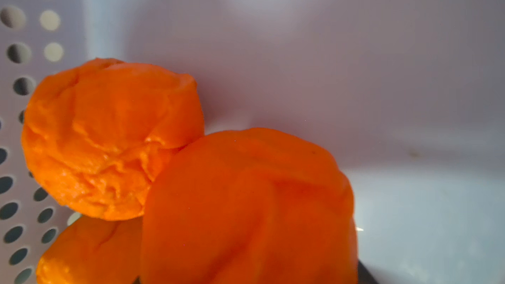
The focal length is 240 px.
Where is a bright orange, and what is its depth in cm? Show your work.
Position in the image: (113, 115)
Edge pixels: (99, 217), (123, 62)
Span in pixels = √((123 - 99)² + (217 - 62)²) = 157 px
True span ≈ 5.7 cm
Distance = focal length × true span / span in pixels = 240 × 5.7 / 157 = 8.7 cm
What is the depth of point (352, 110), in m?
0.107
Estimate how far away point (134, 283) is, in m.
0.072
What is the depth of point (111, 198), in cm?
8.8
